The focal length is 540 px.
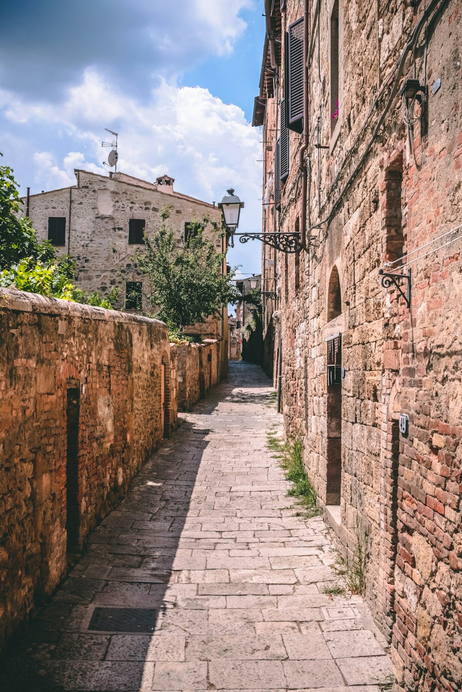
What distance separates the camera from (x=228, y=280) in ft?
67.6

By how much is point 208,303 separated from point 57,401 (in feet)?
48.7

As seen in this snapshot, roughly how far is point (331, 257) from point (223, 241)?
68.7 ft

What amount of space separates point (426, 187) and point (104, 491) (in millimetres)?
4886

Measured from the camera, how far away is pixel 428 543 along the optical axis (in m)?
2.88

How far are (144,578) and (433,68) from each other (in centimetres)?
444

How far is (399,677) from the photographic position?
318 centimetres

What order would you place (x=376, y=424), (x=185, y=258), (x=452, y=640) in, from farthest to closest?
(x=185, y=258) → (x=376, y=424) → (x=452, y=640)

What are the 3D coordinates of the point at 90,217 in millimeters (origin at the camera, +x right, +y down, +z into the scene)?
(-5706, -5218, 22172)

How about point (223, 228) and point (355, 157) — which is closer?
point (355, 157)

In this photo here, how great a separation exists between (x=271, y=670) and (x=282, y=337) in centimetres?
919

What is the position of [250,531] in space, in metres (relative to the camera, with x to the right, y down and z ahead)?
(0.21, 2.07, 6.09)

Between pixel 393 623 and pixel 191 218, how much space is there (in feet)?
67.2

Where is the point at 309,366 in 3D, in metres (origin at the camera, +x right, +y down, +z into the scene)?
(1.13, 0.29, 7.85)

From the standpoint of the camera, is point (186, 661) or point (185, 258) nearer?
point (186, 661)

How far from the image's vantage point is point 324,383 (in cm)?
659

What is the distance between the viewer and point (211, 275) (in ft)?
64.7

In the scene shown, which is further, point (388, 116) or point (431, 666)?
point (388, 116)

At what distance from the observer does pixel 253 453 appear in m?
10.1

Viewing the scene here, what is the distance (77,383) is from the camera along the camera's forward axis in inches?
211

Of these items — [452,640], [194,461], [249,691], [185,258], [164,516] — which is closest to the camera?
[452,640]

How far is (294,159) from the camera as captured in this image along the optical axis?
9.65 metres

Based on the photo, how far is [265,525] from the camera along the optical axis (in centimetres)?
626
